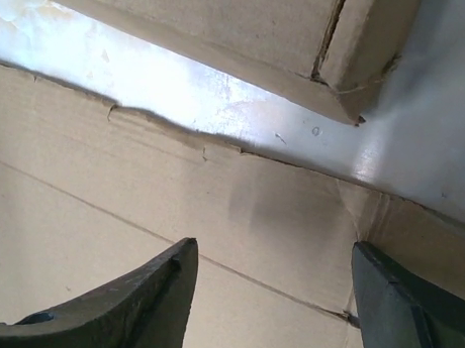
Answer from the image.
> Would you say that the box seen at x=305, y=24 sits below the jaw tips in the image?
no
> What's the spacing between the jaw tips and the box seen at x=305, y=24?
0.094 meters
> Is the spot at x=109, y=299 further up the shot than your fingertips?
no
